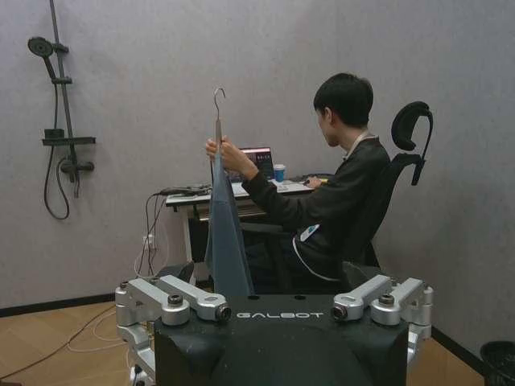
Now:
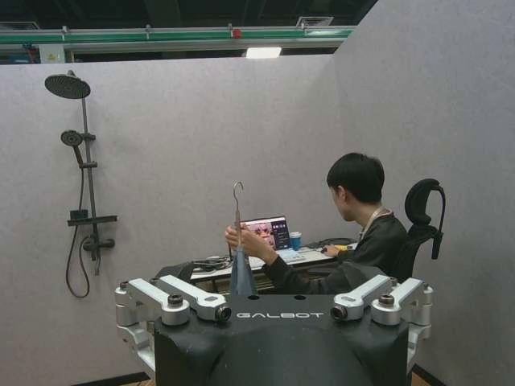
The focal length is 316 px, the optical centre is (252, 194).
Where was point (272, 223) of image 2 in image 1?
[256, 154]
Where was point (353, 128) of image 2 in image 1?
[347, 58]
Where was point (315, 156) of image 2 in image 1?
[305, 87]
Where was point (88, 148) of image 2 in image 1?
[61, 61]
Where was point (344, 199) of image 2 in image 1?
[330, 122]
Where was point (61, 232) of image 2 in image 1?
[36, 152]
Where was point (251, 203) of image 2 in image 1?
[236, 133]
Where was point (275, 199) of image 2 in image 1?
[261, 130]
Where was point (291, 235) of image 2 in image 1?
[275, 167]
